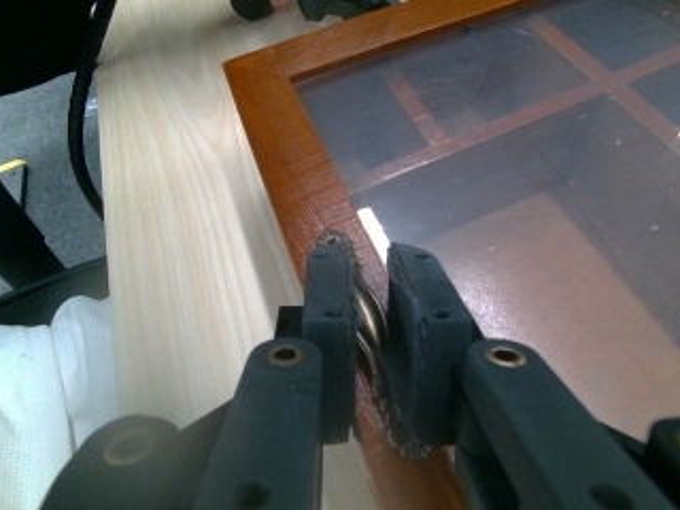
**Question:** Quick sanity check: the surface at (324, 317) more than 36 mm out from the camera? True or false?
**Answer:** true

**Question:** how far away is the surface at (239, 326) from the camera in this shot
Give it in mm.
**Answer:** 204 mm

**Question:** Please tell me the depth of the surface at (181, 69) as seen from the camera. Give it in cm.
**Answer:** 31.3 cm

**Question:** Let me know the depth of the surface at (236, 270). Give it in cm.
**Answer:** 21.9 cm

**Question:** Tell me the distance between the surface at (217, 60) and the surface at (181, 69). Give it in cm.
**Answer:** 2.6 cm

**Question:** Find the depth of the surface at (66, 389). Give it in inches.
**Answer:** 10.9 in

